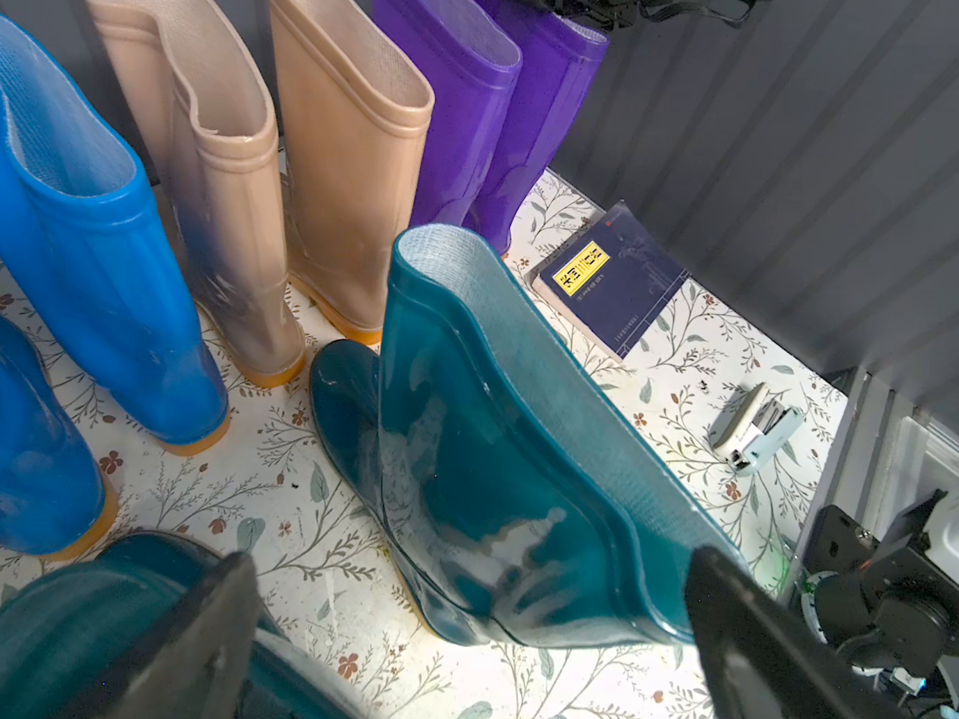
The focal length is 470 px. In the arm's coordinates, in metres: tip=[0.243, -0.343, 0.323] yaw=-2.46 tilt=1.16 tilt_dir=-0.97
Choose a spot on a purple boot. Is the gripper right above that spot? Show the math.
Purple boot: at (452, 41)
Going straight down, the gripper lands at: (386, 670)
Error right in the image ~ -0.005 m, ignoring height (the point only appears right of the landing spot because of the viewpoint)
Error up in the image ~ 0.292 m
Image right, in the arm's axes = (cos(yaw), sin(yaw)) = (cos(-2.46), sin(-2.46)) = (-0.777, -0.630)
Image up, in the arm's axes = (-sin(yaw), cos(yaw)) = (0.630, -0.777)
Move = error right * image right + error up * image up = -0.005 * (-0.777, -0.630) + 0.292 * (0.630, -0.777) = (0.188, -0.224) m
Target = tip + move = (0.243, -0.343) + (0.188, -0.224) = (0.431, -0.567) m
Distance to move = sqrt(0.188**2 + (-0.224)**2) = 0.292 m
Lined up (within 0.02 m)? 0.292 >= 0.02, so no
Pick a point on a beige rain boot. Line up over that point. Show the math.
Beige rain boot: at (354, 93)
Going straight down, the gripper lands at: (386, 670)
Error right in the image ~ -0.059 m
Error up in the image ~ 0.237 m
Image right, in the arm's axes = (cos(yaw), sin(yaw)) = (cos(-2.46), sin(-2.46)) = (-0.777, -0.630)
Image up, in the arm's axes = (-sin(yaw), cos(yaw)) = (0.630, -0.777)
Move = error right * image right + error up * image up = -0.059 * (-0.777, -0.630) + 0.237 * (0.630, -0.777) = (0.195, -0.147) m
Target = tip + move = (0.243, -0.343) + (0.195, -0.147) = (0.438, -0.490) m
Distance to move = sqrt(0.195**2 + (-0.147)**2) = 0.244 m
Already lined up (within 0.02 m)? 0.244 >= 0.02, so no
